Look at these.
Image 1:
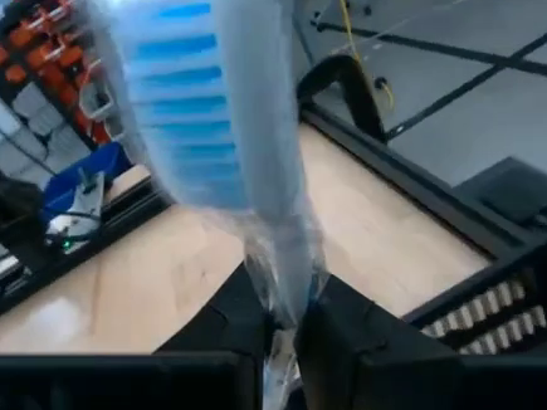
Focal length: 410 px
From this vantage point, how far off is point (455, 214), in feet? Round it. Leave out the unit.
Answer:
1
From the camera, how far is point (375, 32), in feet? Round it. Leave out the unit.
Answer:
9
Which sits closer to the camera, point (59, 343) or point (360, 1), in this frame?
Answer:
point (59, 343)
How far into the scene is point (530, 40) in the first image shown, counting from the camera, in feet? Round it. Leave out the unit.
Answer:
6
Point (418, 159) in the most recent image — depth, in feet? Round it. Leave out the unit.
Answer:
5
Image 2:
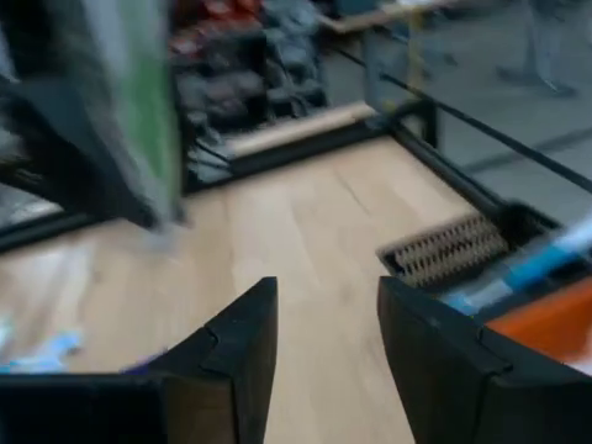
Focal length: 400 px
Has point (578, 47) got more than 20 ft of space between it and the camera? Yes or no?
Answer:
No
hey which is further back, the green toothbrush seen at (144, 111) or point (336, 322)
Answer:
point (336, 322)
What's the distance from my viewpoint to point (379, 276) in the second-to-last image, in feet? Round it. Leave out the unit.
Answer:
1
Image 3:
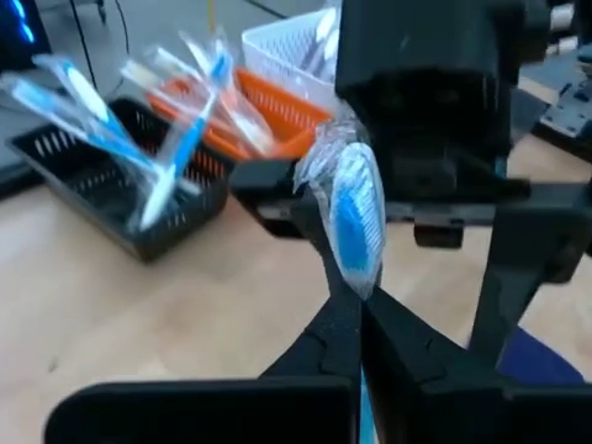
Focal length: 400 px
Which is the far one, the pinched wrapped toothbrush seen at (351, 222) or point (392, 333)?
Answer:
pinched wrapped toothbrush seen at (351, 222)
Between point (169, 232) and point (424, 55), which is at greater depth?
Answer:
point (169, 232)
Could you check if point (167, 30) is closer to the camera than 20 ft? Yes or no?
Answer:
Yes
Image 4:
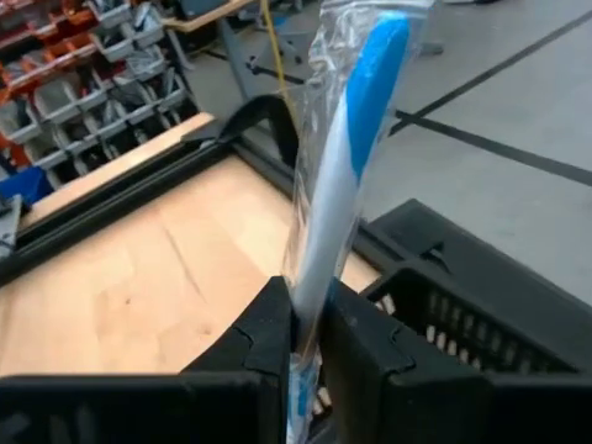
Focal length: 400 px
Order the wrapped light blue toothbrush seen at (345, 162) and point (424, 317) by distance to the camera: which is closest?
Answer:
wrapped light blue toothbrush seen at (345, 162)
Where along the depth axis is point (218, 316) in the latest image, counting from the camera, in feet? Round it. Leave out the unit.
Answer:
1
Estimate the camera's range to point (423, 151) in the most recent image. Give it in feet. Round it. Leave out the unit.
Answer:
6
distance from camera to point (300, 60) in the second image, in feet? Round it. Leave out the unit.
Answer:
7
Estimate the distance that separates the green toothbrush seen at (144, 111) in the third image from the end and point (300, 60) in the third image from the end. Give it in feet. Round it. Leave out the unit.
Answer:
7
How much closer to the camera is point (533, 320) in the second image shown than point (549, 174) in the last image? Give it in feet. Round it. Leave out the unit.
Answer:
4
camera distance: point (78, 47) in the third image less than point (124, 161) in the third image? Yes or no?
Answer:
No
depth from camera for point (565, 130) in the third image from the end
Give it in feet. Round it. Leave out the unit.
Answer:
7
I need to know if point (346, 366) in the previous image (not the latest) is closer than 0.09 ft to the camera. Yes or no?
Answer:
No
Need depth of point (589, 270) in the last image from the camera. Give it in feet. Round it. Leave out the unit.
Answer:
4
